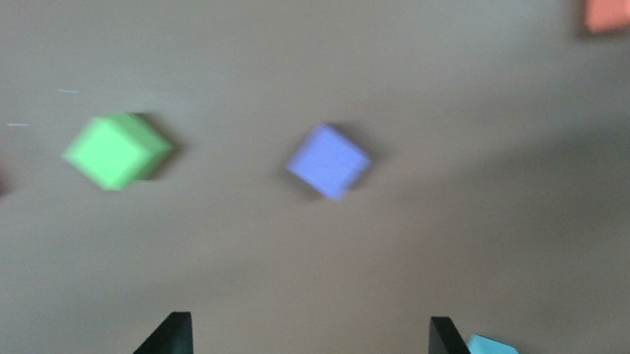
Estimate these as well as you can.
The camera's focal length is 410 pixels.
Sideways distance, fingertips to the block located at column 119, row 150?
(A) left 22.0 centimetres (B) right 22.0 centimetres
(A) left 22.0 centimetres

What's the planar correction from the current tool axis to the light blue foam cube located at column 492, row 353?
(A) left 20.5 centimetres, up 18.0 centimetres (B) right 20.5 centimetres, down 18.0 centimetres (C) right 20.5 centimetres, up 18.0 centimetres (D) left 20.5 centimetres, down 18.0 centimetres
(B) right 20.5 centimetres, down 18.0 centimetres

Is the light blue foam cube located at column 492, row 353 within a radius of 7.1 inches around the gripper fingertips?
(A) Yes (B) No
(B) No

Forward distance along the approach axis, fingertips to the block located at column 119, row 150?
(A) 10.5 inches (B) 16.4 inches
(A) 10.5 inches

